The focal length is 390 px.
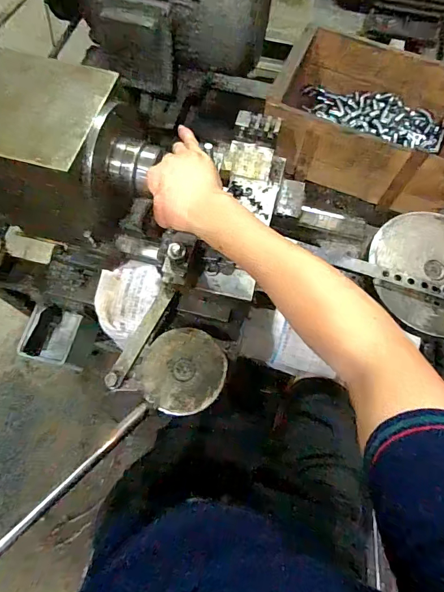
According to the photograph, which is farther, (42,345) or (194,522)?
(42,345)

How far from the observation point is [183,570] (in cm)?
33.9

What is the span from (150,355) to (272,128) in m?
0.38

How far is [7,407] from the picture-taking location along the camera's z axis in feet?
4.43

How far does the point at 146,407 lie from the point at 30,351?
0.33 meters

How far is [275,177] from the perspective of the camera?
60.7 centimetres

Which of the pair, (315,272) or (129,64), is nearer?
(315,272)

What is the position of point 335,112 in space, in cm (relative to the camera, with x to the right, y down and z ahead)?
(23.2, -37.7, 77.5)

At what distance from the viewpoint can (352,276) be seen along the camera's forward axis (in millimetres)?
579

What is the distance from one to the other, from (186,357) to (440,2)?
89.5 centimetres

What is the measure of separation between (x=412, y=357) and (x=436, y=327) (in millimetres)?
279

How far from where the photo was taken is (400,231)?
1.856 feet

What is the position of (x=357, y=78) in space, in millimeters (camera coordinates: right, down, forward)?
(286, -457, 788)

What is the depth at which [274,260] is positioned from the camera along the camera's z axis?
0.36m

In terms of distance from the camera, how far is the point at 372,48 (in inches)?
29.26

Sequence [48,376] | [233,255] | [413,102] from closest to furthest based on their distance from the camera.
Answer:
1. [233,255]
2. [413,102]
3. [48,376]

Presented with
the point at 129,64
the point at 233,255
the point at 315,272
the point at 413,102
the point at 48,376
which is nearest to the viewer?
the point at 315,272

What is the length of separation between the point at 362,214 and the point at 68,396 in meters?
1.09

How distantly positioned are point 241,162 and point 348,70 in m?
0.41

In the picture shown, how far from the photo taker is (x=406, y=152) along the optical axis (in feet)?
1.99

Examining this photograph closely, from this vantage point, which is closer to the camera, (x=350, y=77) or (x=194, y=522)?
(x=194, y=522)

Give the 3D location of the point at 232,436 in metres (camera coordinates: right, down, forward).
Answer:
(0.019, 0.247, 0.713)

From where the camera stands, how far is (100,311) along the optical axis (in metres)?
0.70
